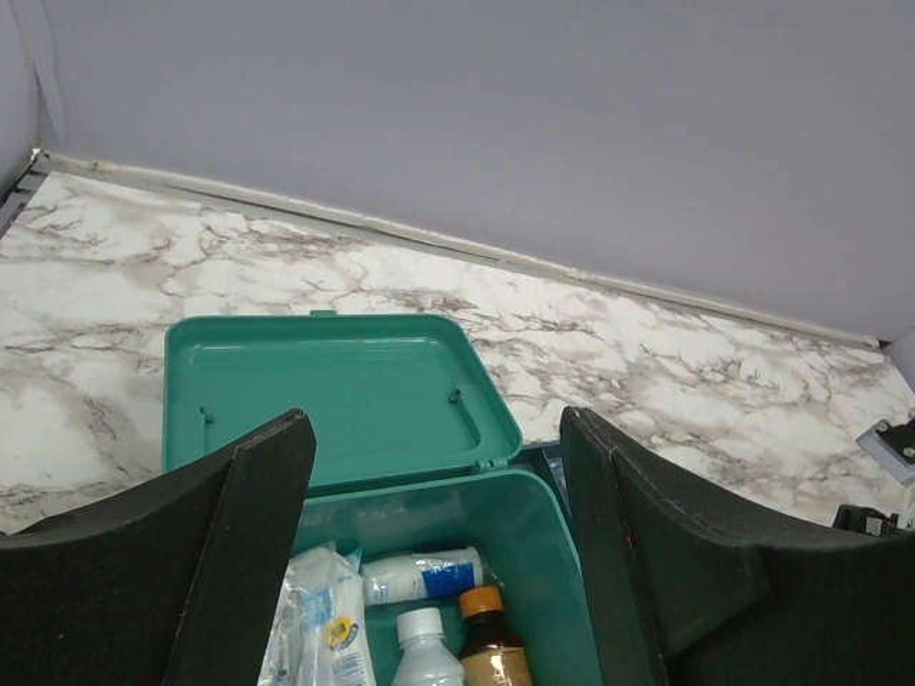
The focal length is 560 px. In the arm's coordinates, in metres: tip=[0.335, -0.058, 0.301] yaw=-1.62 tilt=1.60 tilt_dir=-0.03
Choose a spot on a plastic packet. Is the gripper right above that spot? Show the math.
Plastic packet: pixel (319, 643)
Spot straight below the gripper: (323, 635)
Offset right in the picture ≈ -0.002 m
Offset up in the picture ≈ -0.004 m
Picture right, in the arm's axes = (cos(yaw), sin(yaw)) = (cos(-1.62), sin(-1.62)) = (-0.049, -0.999)
Picture up, in the arm's axes = (-sin(yaw), cos(yaw)) = (0.999, -0.049)
Move = offset right × picture right + offset up × picture up = -0.002 × (-0.049, -0.999) + (-0.004) × (0.999, -0.049) = (-0.004, 0.002) m
New position = tip + move = (0.335, -0.058) + (-0.004, 0.002) = (0.331, -0.056) m
Length of the move = √((-0.004)² + 0.002²) = 0.004 m
Lined up (within 0.02 m)? 0.004 < 0.02, so yes
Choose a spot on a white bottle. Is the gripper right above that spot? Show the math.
White bottle: pixel (426, 665)
Spot straight below the gripper: (323, 635)
Offset right in the picture ≈ 0.068 m
Offset up in the picture ≈ -0.002 m
Picture right, in the arm's axes = (cos(yaw), sin(yaw)) = (cos(-1.62), sin(-1.62)) = (-0.049, -0.999)
Picture up, in the arm's axes = (-sin(yaw), cos(yaw)) = (0.999, -0.049)
Move = offset right × picture right + offset up × picture up = 0.068 × (-0.049, -0.999) + (-0.002) × (0.999, -0.049) = (-0.005, -0.068) m
New position = tip + move = (0.335, -0.058) + (-0.005, -0.068) = (0.330, -0.126) m
Length of the move = √((-0.005)² + (-0.068)²) = 0.068 m
Lined up (within 0.02 m)? 0.068 ≥ 0.02, so no
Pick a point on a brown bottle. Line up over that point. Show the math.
Brown bottle: pixel (493, 660)
Spot straight below the gripper: (323, 635)
Offset right in the picture ≈ 0.110 m
Offset up in the picture ≈ 0.002 m
Picture right, in the arm's axes = (cos(yaw), sin(yaw)) = (cos(-1.62), sin(-1.62)) = (-0.049, -0.999)
Picture up, in the arm's axes = (-sin(yaw), cos(yaw)) = (0.999, -0.049)
Move = offset right × picture right + offset up × picture up = 0.110 × (-0.049, -0.999) + 0.002 × (0.999, -0.049) = (-0.003, -0.110) m
New position = tip + move = (0.335, -0.058) + (-0.003, -0.110) = (0.332, -0.168) m
Length of the move = √((-0.003)² + (-0.110)²) = 0.110 m
Already lined up (within 0.02 m)? 0.110 ≥ 0.02, so no
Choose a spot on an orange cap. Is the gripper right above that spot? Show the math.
Orange cap: pixel (483, 599)
Spot straight below the gripper: (323, 635)
Offset right in the picture ≈ 0.107 m
Offset up in the picture ≈ 0.041 m
Picture right, in the arm's axes = (cos(yaw), sin(yaw)) = (cos(-1.62), sin(-1.62)) = (-0.049, -0.999)
Picture up, in the arm's axes = (-sin(yaw), cos(yaw)) = (0.999, -0.049)
Move = offset right × picture right + offset up × picture up = 0.107 × (-0.049, -0.999) + 0.041 × (0.999, -0.049) = (0.036, -0.109) m
New position = tip + move = (0.335, -0.058) + (0.036, -0.109) = (0.371, -0.167) m
Length of the move = √(0.036² + (-0.109)²) = 0.115 m
Lined up (within 0.02 m)? 0.115 ≥ 0.02, so no
